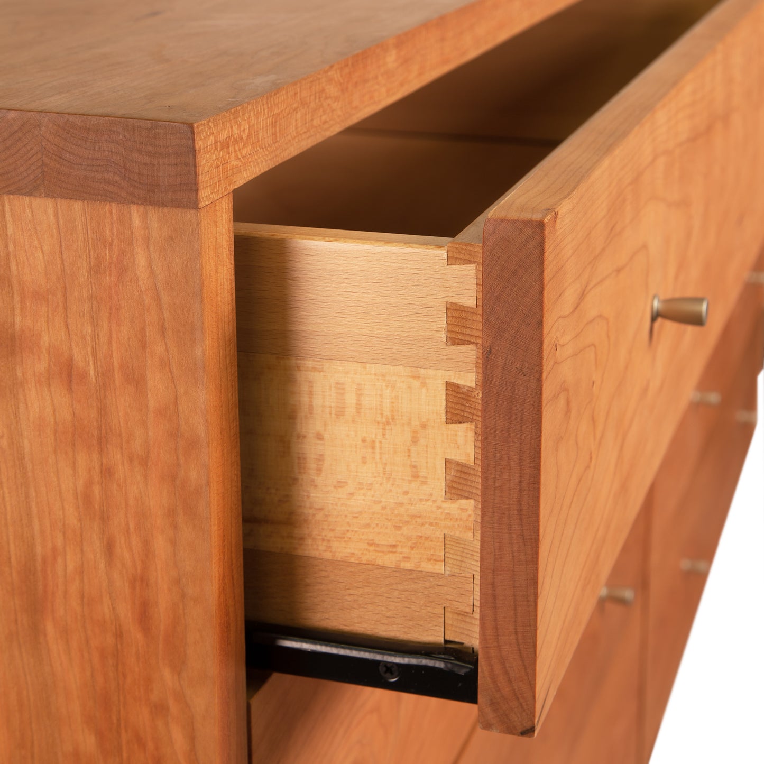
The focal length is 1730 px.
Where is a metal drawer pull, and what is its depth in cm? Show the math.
Position in the image: (681, 310)
Endpoints: (652, 308), (707, 312)
Span in pixels = √((707 - 652)² + (312 - 308)²) = 55 px
Physical span ≈ 2.9 cm
Depth = focal length · physical span / span in pixels = 1730 · 2.9 / 55 = 91.2 cm
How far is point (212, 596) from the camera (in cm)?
72.8
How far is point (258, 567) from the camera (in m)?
0.795
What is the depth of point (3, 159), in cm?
69.4
